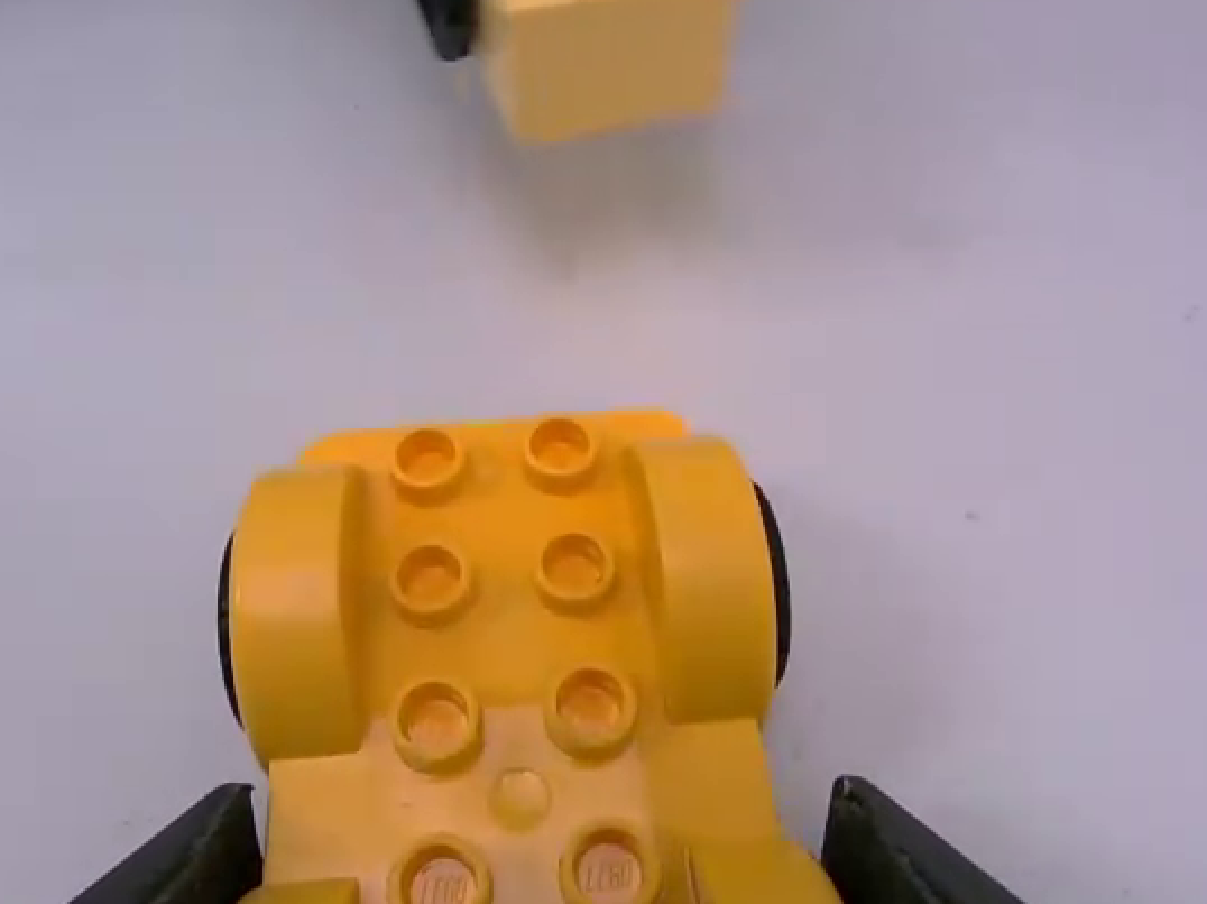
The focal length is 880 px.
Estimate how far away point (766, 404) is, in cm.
13.6
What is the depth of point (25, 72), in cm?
19.1
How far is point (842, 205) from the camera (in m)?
0.158
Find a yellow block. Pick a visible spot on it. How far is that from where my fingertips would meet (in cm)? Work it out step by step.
Where the fingertips would meet: pixel (547, 833), depth ≈ 9.5 cm
Yellow block: pixel (591, 45), depth ≈ 11.6 cm
Ahead = object depth - fingertip depth = 11.6 - 9.5 = 2.1 cm
Right of the fingertips ≈ 0.6 cm
Down from the fingertips ≈ -9.6 cm
Straight-line distance = √(ahead² + right² + down²) = √(2.1² + 0.6² + (-9.6)²) = 9.8 cm
